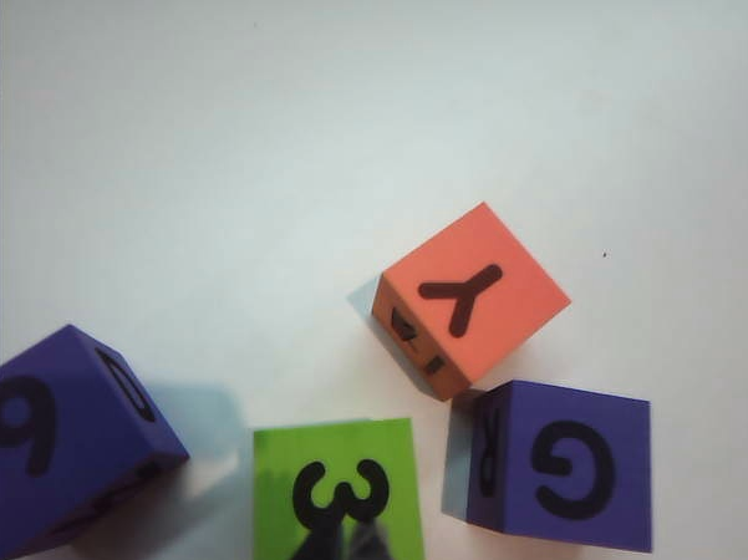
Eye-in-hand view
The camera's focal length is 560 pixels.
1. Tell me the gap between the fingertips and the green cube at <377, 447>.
around 3.4 inches
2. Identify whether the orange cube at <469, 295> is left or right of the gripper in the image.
right
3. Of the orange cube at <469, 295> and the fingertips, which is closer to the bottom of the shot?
the fingertips
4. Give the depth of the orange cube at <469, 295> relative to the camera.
around 7.9 inches
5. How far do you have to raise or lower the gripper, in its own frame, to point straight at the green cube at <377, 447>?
down 2.0 inches
